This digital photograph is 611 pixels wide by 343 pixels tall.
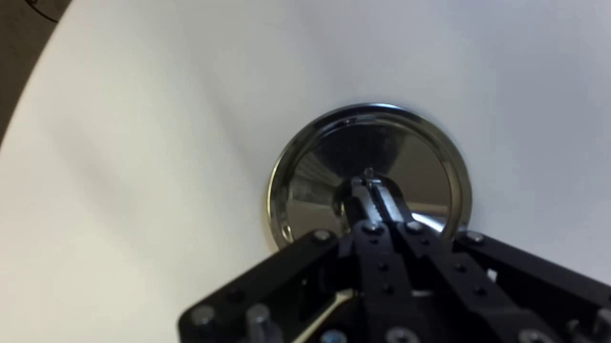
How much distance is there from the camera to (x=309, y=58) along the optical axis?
0.171 meters

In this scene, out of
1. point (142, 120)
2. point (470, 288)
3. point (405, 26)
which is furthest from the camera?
point (142, 120)

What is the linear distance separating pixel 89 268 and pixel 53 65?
11.5 centimetres

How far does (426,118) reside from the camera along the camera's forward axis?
168mm

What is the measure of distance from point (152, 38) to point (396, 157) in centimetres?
13.7

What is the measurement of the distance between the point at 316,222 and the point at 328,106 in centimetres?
6.0

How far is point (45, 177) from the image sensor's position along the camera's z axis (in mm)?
198

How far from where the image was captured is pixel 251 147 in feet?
0.594

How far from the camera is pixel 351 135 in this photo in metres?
0.171

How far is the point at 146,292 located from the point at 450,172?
179 mm

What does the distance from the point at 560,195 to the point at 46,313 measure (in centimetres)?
29.3

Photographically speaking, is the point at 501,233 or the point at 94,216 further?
the point at 94,216

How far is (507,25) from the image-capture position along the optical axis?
160mm

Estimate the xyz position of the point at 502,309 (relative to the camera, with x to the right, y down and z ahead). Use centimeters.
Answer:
(4.6, 3.2, 8.2)

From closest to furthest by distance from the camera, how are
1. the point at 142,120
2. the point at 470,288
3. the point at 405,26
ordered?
the point at 470,288 → the point at 405,26 → the point at 142,120

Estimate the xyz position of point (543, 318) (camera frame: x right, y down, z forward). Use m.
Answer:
(0.070, 0.043, 0.103)

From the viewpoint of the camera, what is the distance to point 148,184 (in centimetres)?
19.1

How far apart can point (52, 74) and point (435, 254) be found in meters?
0.208

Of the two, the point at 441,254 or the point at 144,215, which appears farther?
the point at 144,215

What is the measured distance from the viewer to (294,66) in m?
0.173

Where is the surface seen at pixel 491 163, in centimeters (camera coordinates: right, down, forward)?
(9.0, -0.4, 16.9)

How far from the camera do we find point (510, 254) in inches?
4.44

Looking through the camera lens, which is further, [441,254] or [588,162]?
[588,162]
